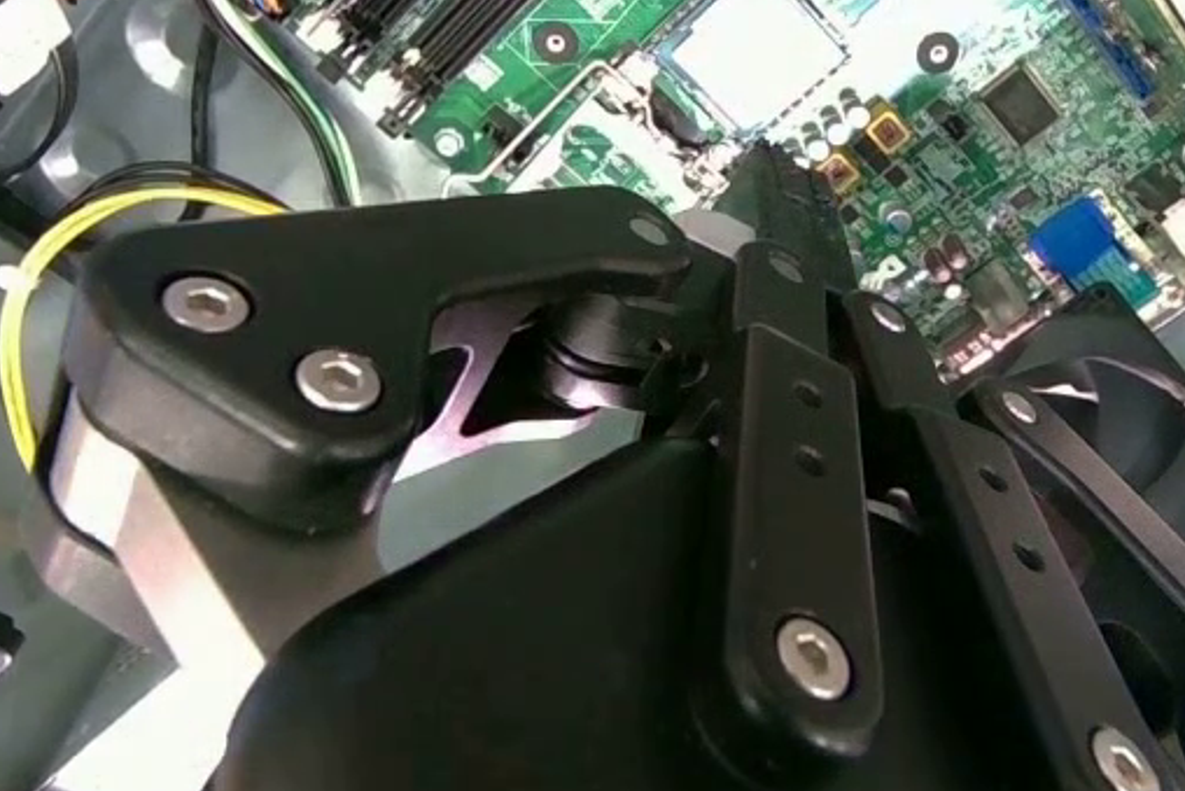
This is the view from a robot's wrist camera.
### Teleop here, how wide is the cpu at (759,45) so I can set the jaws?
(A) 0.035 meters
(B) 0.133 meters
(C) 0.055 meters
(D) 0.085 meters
A

